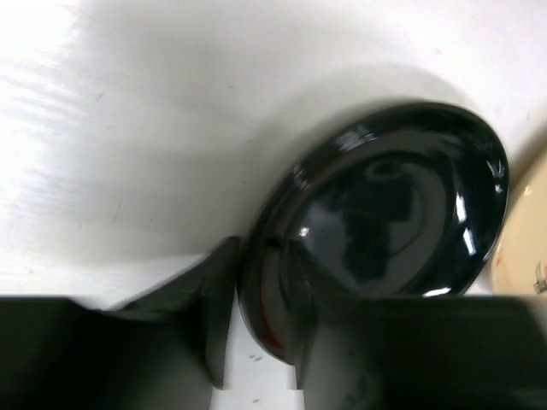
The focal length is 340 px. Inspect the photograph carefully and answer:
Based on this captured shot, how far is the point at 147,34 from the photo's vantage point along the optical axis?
10.4 centimetres

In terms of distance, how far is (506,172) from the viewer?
176 millimetres

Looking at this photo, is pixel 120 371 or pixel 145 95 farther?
pixel 145 95

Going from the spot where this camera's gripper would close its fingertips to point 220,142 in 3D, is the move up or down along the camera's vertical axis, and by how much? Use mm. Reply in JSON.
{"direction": "up", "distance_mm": 42}

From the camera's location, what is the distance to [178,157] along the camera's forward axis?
0.407ft

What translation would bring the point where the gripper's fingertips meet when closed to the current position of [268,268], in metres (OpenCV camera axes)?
(0.004, 0.011, 0.004)

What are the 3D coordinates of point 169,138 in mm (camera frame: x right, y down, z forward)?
(-37, -25, 120)

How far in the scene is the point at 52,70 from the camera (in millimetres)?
99

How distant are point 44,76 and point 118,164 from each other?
33 millimetres

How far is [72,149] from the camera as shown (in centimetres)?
11.1

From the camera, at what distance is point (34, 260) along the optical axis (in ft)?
0.403

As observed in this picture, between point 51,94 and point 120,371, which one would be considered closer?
point 120,371

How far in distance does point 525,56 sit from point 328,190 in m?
0.118

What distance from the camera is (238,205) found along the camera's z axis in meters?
0.142

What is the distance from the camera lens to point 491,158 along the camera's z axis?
0.167 metres

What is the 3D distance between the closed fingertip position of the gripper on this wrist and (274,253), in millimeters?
7

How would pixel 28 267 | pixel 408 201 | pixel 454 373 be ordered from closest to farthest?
pixel 454 373, pixel 28 267, pixel 408 201

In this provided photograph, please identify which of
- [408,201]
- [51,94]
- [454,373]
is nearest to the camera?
[454,373]

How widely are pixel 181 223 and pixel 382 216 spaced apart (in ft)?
0.314

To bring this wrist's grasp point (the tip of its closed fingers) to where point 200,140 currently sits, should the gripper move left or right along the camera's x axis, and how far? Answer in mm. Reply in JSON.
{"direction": "left", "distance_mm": 21}

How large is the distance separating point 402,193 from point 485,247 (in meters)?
0.079

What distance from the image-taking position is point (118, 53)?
0.339 ft

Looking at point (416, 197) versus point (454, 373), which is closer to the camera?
point (454, 373)

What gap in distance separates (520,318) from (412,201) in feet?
0.468

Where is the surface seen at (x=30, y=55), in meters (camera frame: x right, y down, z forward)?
(-0.070, -0.044, 0.096)

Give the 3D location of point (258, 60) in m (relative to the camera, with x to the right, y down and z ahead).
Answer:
(-0.005, -0.052, 0.119)
